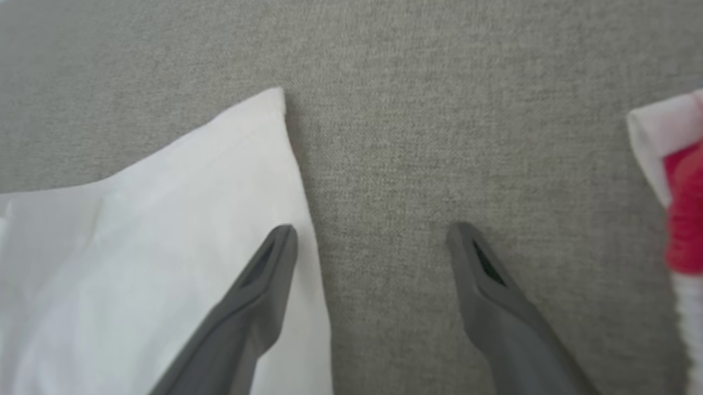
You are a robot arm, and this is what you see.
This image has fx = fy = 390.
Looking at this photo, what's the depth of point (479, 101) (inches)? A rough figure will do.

Its depth is about 4 inches.

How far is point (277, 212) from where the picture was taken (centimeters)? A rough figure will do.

Maybe 12 centimeters.

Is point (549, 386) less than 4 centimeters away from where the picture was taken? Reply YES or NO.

NO

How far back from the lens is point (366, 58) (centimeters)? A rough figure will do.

Maybe 12 centimeters.

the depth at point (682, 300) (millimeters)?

Roughly 64 millimeters from the viewpoint.

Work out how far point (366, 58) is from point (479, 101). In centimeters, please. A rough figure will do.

About 4 centimeters, straight-line.

